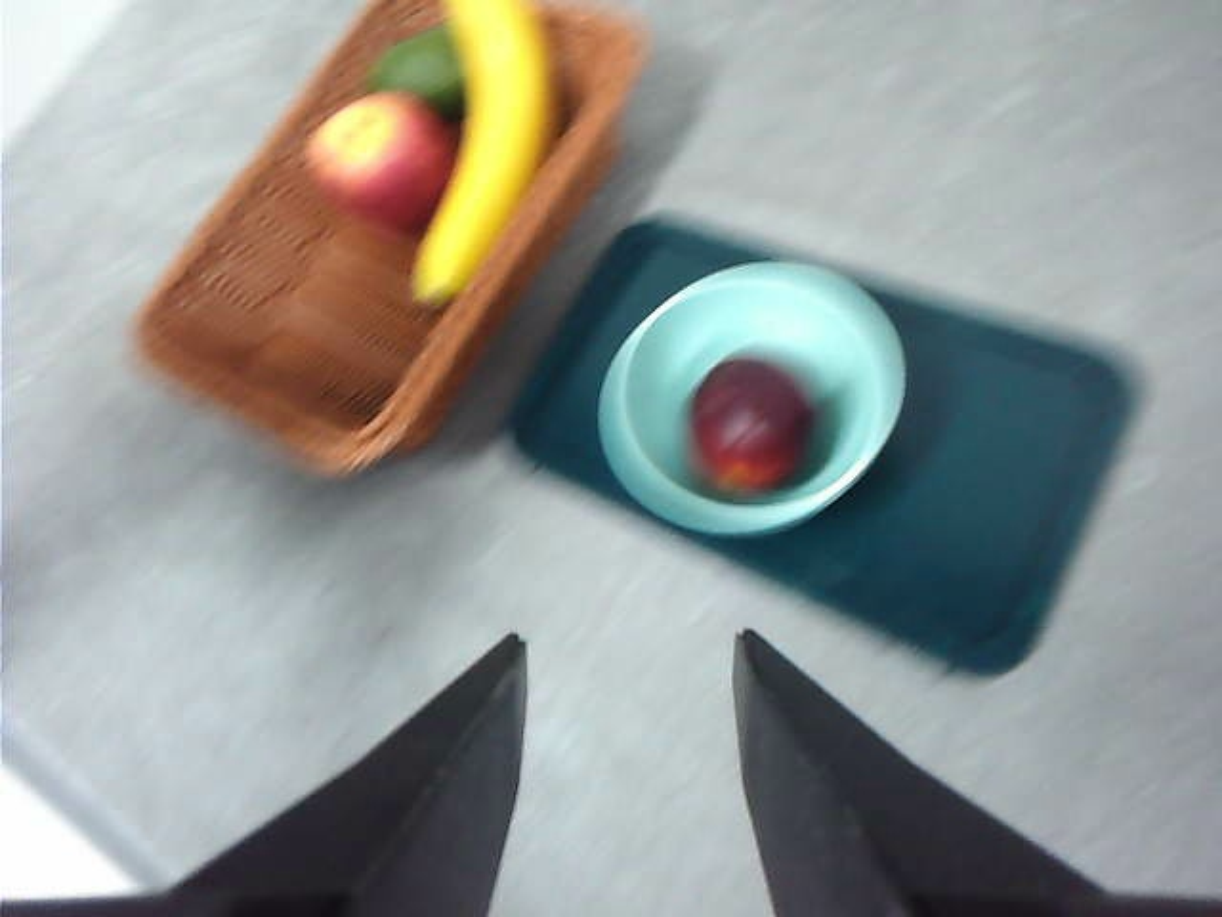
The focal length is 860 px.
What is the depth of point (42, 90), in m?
0.696
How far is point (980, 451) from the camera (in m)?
0.381
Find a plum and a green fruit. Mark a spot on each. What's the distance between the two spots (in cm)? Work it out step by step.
Plum: at (747, 423), depth: about 35.8 cm
Green fruit: at (422, 67), depth: about 49.6 cm
Difference in the image plane: about 26.8 cm
Depth difference = 49.6 - 35.8 = 13.8 cm
Distance = sqrt(difference in the image plane^2 + depth difference^2) = sqrt(26.8^2 + 13.8^2) = 30.1 cm
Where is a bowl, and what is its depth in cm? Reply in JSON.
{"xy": [841, 325], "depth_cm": 38.1}
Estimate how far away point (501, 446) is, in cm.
45.2
